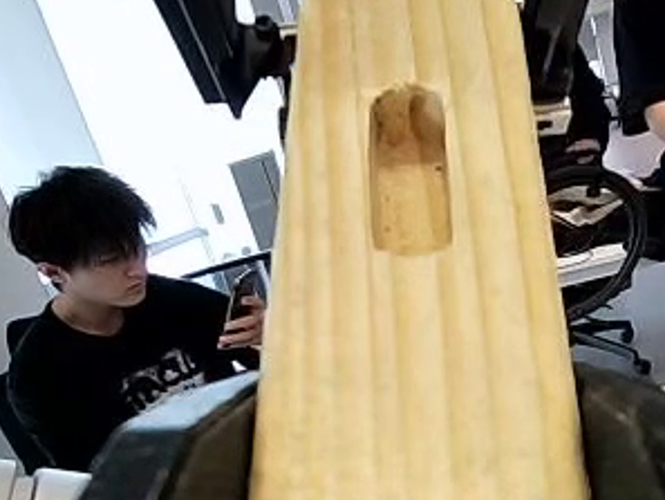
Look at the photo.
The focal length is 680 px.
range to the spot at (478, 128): 10 centimetres.
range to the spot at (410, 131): 11 centimetres.
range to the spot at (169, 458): 7 centimetres.
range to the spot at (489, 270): 9 centimetres.
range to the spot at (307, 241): 9 centimetres.
